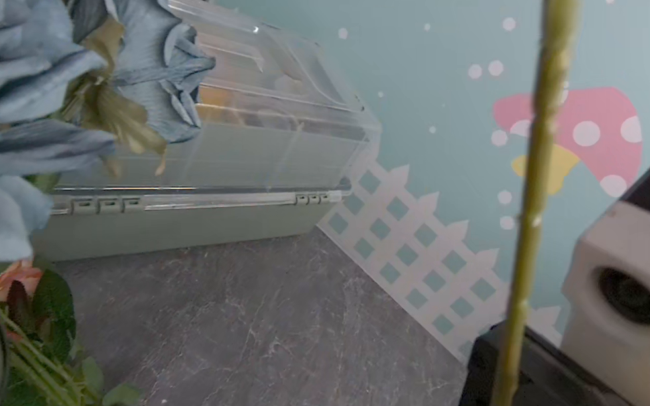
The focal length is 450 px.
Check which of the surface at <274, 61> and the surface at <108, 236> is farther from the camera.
surface at <274, 61>
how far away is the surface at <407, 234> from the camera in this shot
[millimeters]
718
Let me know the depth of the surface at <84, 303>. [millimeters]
460
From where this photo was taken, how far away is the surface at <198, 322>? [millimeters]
508
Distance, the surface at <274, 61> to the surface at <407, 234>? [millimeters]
344
